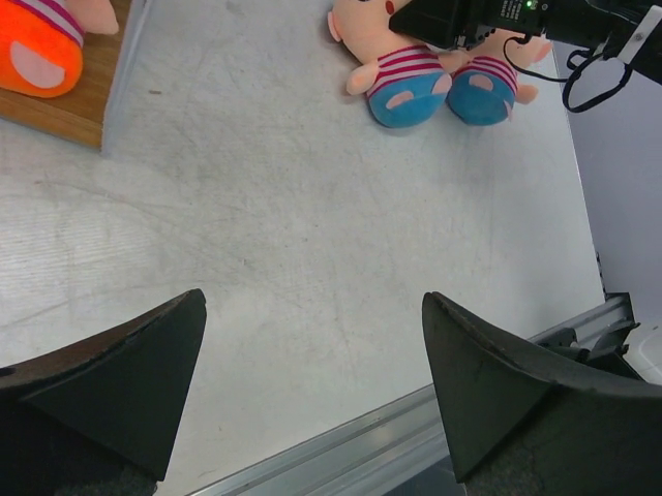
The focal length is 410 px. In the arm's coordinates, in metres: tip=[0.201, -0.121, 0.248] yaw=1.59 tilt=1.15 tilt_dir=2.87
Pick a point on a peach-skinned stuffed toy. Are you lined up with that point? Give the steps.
Peach-skinned stuffed toy: at (405, 82)
Where the gripper would land, going straight down: (179, 312)
Error right in the picture ≈ 0.207 m
Error up in the picture ≈ 0.254 m
Picture right, in the arm's axes = (cos(yaw), sin(yaw)) = (cos(1.59), sin(1.59)) = (-0.019, 1.000)
Picture up, in the arm's axes = (-sin(yaw), cos(yaw)) = (-1.000, -0.019)
Move = error right × picture right + error up × picture up = 0.207 × (-0.019, 1.000) + 0.254 × (-1.000, -0.019) = (-0.258, 0.202) m
New position = tip + move = (0.201, -0.121) + (-0.258, 0.202) = (-0.057, 0.081) m
Length of the move = √((-0.258)² + 0.202²) = 0.328 m
Lined up (within 0.02 m)? 0.328 ≥ 0.02, so no
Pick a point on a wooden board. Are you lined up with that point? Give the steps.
Wooden board: at (72, 116)
Where the gripper would land, going straight down: (179, 312)
Error right in the picture ≈ -0.094 m
Error up in the picture ≈ 0.146 m
Picture right, in the arm's axes = (cos(yaw), sin(yaw)) = (cos(1.59), sin(1.59)) = (-0.019, 1.000)
Picture up, in the arm's axes = (-sin(yaw), cos(yaw)) = (-1.000, -0.019)
Move = error right × picture right + error up × picture up = -0.094 × (-0.019, 1.000) + 0.146 × (-1.000, -0.019) = (-0.144, -0.097) m
New position = tip + move = (0.201, -0.121) + (-0.144, -0.097) = (0.057, -0.218) m
Length of the move = √((-0.144)² + (-0.097)²) = 0.174 m
Lined up (within 0.02 m)? 0.174 ≥ 0.02, so no
